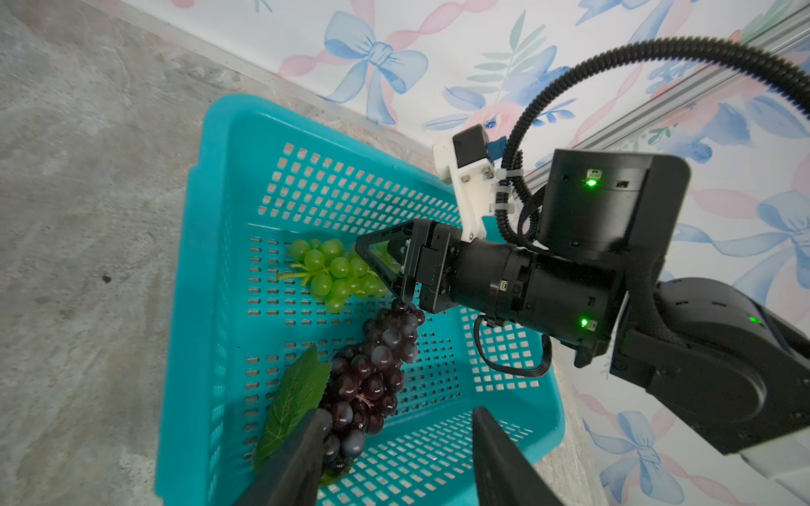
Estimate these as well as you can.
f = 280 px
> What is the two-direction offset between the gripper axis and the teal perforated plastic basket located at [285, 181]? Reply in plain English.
To line the gripper up with the teal perforated plastic basket, it should move 9.5 centimetres to the left and 3.4 centimetres up.
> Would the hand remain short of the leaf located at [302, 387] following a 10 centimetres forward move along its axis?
No
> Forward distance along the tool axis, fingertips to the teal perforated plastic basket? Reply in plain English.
For the fingertips to be even with the teal perforated plastic basket, the arm must advance 17.6 centimetres.
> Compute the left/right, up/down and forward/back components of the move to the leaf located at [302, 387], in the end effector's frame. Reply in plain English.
In the end effector's own frame, reaching the leaf located at [302, 387] takes a move of 7.0 centimetres to the left, 8.3 centimetres down and 8.2 centimetres forward.
